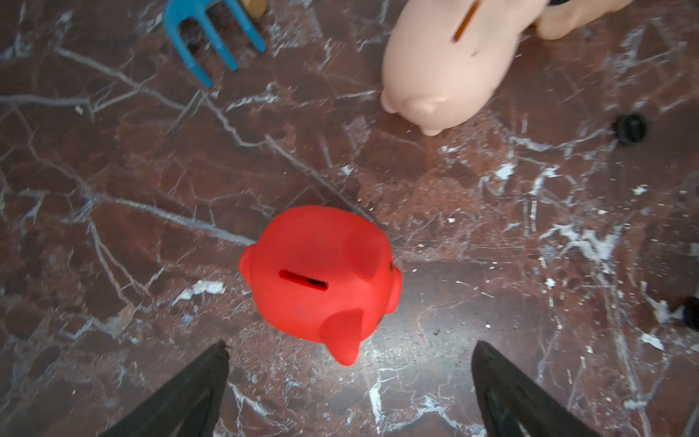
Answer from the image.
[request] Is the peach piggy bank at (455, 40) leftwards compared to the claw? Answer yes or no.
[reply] no
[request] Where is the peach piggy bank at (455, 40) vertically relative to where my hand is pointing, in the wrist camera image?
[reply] up by 11.4cm
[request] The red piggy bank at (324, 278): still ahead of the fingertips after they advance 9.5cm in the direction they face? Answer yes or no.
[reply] no
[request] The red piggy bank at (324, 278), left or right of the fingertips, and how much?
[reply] left by 1.5cm
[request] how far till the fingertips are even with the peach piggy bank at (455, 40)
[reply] about 13.7cm
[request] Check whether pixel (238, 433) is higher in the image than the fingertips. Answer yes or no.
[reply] no
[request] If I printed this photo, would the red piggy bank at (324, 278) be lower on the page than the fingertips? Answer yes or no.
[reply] no
